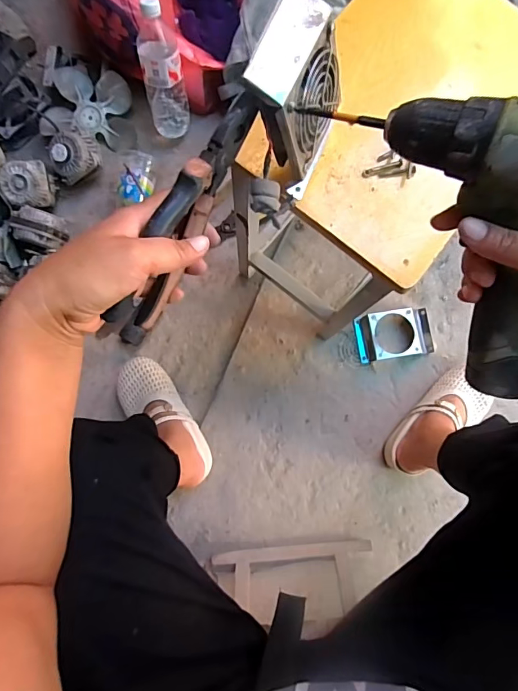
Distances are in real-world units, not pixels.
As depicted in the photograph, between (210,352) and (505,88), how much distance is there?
61.2 centimetres

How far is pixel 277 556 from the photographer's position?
31.91 inches

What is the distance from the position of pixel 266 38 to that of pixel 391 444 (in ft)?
2.26

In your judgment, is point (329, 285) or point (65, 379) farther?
point (329, 285)

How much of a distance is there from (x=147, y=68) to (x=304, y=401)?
659 mm

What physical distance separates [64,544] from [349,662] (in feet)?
0.95

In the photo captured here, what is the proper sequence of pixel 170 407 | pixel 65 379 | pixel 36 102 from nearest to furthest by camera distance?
pixel 65 379 → pixel 170 407 → pixel 36 102

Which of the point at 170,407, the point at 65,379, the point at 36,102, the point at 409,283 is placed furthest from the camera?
the point at 36,102

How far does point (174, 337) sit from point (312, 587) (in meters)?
0.54

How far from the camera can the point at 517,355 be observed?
303 mm

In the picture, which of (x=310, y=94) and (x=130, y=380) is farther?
(x=130, y=380)

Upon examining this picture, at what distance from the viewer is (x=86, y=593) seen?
0.35 metres

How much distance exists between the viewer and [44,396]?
29.3cm

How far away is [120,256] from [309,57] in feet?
0.65

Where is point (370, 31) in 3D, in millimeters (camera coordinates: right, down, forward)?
(118, -330, 455)

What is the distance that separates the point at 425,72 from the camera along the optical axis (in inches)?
17.81

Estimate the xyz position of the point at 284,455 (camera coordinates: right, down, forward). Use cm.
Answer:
(5.0, 20.8, 84.4)

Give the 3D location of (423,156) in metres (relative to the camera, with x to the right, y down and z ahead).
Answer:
(0.104, -0.119, 0.272)

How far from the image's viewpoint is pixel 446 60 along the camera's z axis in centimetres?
45.5

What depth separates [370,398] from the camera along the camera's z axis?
0.85 m

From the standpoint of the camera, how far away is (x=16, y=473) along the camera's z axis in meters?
0.29

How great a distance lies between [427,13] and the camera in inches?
18.03

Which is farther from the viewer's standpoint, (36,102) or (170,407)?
(36,102)
